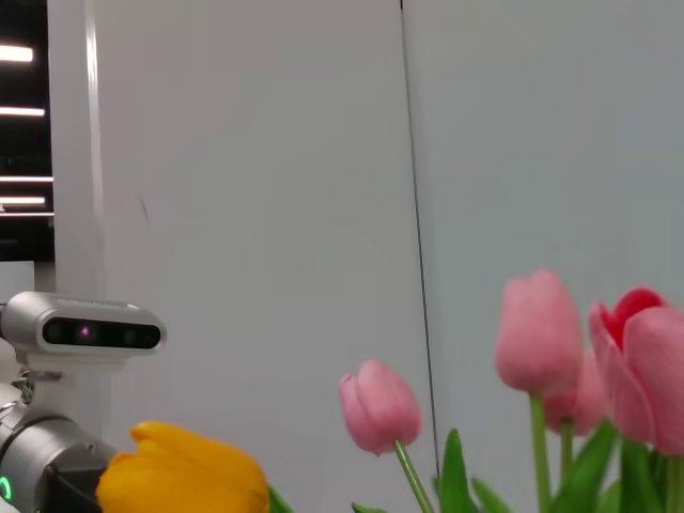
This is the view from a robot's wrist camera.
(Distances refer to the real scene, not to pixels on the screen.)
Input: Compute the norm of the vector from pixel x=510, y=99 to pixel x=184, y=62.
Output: 14.6 inches
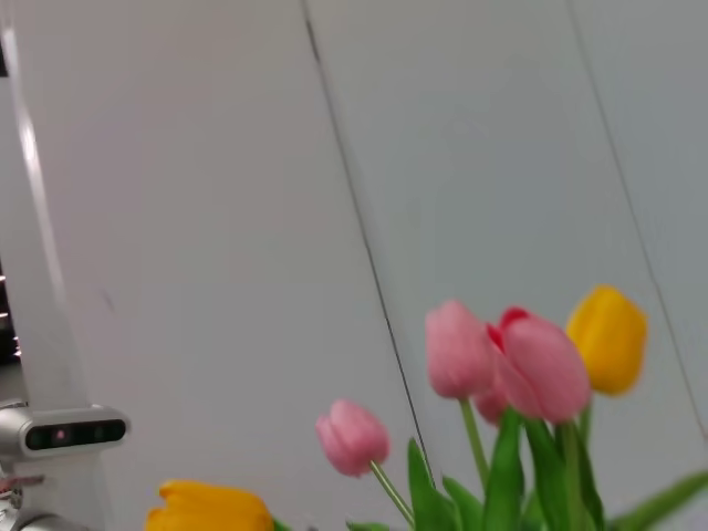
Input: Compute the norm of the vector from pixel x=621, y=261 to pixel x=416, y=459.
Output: 18.4 inches
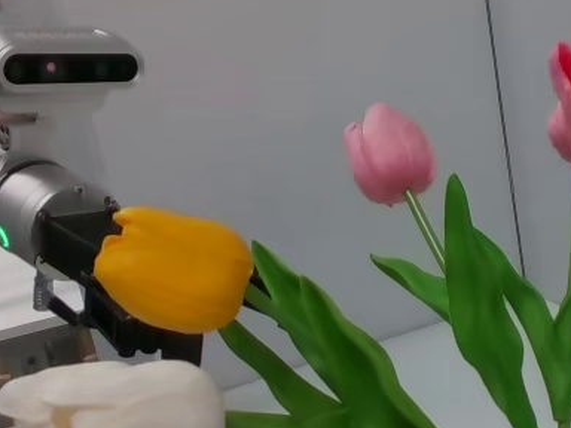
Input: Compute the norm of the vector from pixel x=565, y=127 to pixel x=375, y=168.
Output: 5.1 inches
